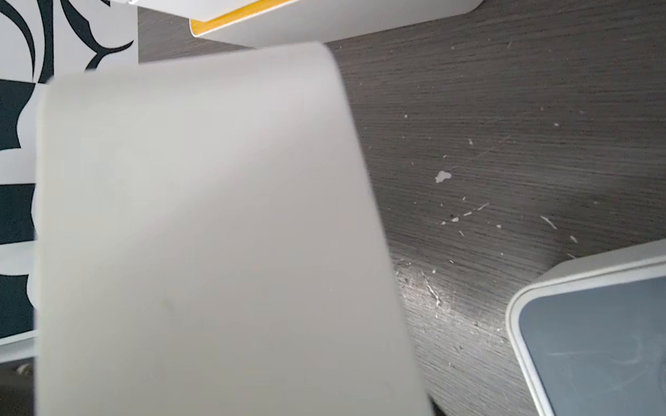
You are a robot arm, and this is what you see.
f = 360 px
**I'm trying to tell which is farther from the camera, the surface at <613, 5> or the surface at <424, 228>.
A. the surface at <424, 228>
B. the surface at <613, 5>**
A

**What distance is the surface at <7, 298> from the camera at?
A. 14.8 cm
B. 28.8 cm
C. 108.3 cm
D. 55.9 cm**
D

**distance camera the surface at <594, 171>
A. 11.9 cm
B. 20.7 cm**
B

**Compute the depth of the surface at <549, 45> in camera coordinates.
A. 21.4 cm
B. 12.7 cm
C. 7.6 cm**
A

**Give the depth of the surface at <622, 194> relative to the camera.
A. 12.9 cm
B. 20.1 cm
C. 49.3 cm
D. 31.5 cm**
B

